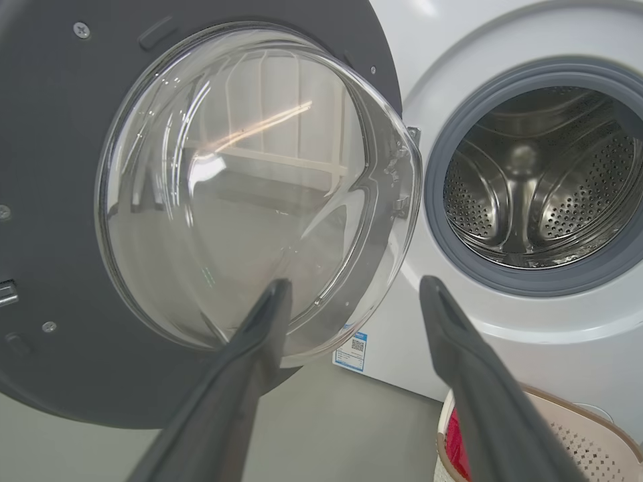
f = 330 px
depth from camera for point <463, 38>
In cm, please. Return JSON.
=> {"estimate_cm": 40.3}
From the camera's point of view, is point <155, 156> more than 10 centimetres away? Return JSON.
=> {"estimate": true}
Please report the distance between the lens and point <42, 82>. In cm, please. Return JSON.
=> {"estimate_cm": 18.4}
